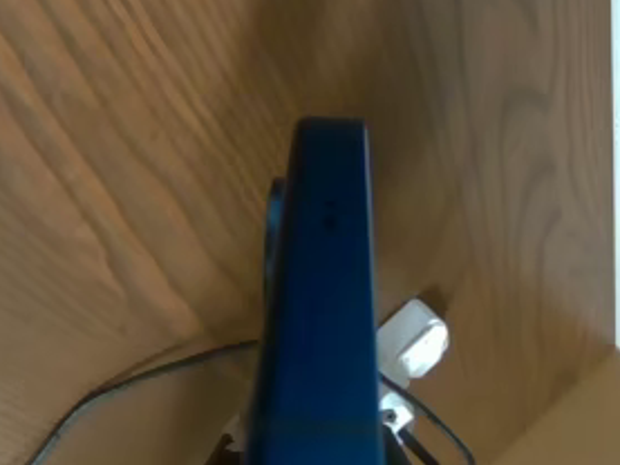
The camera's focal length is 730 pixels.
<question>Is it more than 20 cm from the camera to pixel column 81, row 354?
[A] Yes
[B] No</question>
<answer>[A] Yes</answer>
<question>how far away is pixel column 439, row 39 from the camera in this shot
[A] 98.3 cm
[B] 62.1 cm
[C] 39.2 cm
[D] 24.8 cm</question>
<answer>[C] 39.2 cm</answer>
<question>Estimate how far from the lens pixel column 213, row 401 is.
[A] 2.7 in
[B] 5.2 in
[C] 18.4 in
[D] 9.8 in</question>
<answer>[C] 18.4 in</answer>
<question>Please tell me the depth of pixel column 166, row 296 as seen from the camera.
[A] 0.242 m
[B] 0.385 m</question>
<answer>[B] 0.385 m</answer>
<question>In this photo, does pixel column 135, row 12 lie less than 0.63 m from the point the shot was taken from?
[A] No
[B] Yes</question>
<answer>[B] Yes</answer>
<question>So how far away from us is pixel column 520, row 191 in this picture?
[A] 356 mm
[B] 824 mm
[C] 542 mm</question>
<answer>[C] 542 mm</answer>
